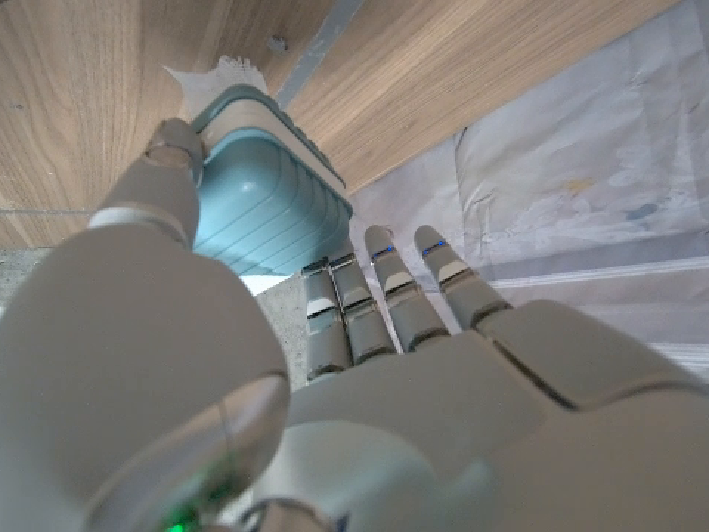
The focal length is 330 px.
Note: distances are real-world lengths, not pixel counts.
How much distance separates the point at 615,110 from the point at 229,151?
387mm

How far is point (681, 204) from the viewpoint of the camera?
0.301 metres

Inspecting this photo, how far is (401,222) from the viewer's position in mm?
552

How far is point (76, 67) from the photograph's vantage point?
0.227 m

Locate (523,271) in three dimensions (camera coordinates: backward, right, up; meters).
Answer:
(-0.402, 0.197, -0.006)

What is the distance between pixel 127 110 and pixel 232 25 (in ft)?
0.435

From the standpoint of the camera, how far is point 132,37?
216mm

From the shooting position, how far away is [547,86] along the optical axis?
386mm

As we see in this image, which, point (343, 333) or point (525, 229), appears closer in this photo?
point (343, 333)

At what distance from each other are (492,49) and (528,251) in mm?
201

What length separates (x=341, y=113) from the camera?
360mm

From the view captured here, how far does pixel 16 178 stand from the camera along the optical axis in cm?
34.8

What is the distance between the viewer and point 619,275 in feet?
1.089

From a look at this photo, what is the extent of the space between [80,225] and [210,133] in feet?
1.919

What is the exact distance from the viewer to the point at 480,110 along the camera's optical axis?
1.370 ft

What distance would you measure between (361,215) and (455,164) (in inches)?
8.05

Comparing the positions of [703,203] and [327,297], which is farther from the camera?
[703,203]

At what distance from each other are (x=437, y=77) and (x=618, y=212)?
0.209 metres

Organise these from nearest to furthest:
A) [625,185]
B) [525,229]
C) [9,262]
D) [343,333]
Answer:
[343,333] < [625,185] < [525,229] < [9,262]

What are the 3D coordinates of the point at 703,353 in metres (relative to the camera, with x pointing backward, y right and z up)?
(-0.291, 0.286, -0.067)

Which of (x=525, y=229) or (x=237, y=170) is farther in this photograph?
(x=525, y=229)

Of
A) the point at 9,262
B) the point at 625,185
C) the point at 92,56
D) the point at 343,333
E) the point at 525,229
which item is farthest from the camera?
the point at 9,262

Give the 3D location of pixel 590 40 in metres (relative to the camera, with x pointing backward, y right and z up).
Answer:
(-0.330, 0.219, 0.194)
